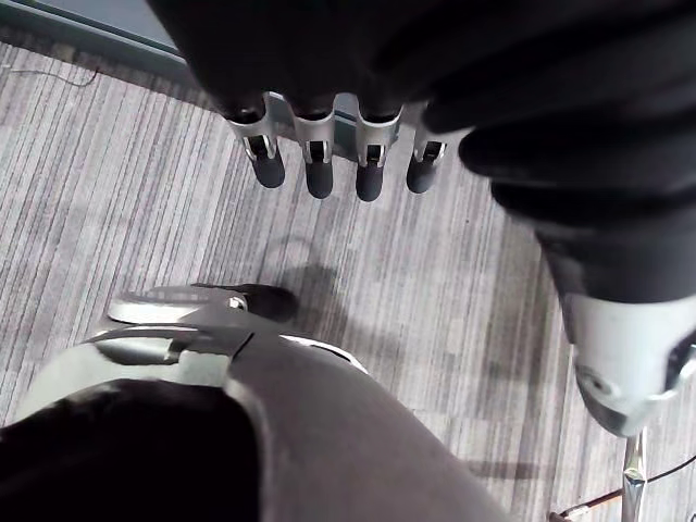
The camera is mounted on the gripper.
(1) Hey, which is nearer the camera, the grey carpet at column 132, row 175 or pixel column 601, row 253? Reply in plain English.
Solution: Pixel column 601, row 253 is in front.
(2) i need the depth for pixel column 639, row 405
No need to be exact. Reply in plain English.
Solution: Estimated at 10 centimetres.
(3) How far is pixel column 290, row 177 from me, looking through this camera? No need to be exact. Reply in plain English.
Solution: The depth is 61 centimetres.
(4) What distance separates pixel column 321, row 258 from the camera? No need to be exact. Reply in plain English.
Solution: 61 centimetres.
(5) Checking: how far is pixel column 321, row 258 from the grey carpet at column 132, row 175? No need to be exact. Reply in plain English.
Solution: roughly 33 centimetres
